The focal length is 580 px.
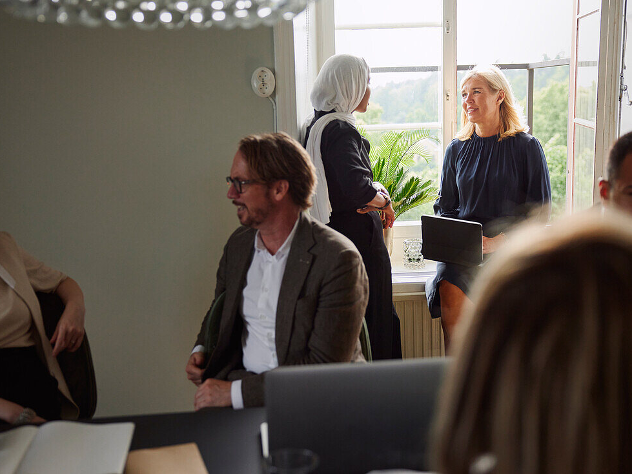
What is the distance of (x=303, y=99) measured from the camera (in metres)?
2.77

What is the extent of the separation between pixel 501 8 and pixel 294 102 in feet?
5.06

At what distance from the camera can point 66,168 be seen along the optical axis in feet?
8.20

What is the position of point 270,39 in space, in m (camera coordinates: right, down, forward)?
(-0.19, -0.84, 2.48)

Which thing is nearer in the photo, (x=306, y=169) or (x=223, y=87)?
(x=306, y=169)

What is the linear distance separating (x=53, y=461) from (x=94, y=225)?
177 cm

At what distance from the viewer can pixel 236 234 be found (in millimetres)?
1905

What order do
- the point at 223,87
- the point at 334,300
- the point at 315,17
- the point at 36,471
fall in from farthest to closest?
the point at 315,17 → the point at 223,87 → the point at 334,300 → the point at 36,471

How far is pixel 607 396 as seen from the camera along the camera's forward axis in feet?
1.12

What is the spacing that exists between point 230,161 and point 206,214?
0.25 metres

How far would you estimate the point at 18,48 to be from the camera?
7.99 ft

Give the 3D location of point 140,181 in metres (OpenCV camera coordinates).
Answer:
(-0.76, -0.24, 2.52)

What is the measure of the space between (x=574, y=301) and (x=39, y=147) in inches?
100

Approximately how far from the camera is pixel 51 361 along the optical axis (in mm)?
1756

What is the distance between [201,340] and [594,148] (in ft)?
7.52

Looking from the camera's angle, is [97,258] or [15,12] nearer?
[15,12]

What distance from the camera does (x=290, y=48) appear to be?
97.7 inches

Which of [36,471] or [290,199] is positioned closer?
[36,471]

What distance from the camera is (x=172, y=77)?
2.49 m

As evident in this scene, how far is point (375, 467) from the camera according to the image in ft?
2.91

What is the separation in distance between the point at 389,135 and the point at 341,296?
1.88 m

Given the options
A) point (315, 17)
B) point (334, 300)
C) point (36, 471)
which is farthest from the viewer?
point (315, 17)

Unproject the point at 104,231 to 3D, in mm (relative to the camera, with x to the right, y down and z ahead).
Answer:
(-918, -24, 2541)
